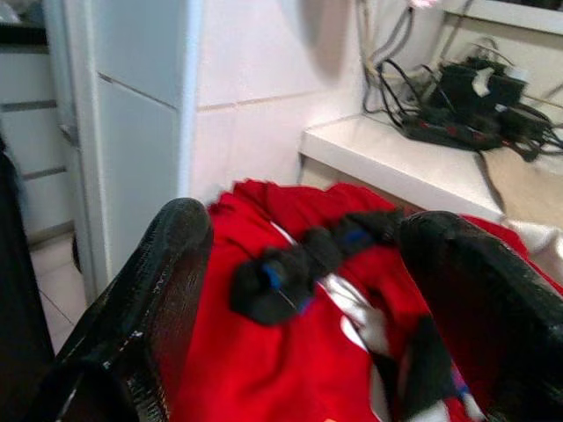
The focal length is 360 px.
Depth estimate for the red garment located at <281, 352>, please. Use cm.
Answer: 22.5
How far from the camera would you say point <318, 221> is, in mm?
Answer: 326
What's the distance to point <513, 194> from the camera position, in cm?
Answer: 44.0
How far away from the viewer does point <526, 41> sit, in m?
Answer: 0.757
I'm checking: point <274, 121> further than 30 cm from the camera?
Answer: Yes
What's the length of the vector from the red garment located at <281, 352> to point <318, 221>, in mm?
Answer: 132
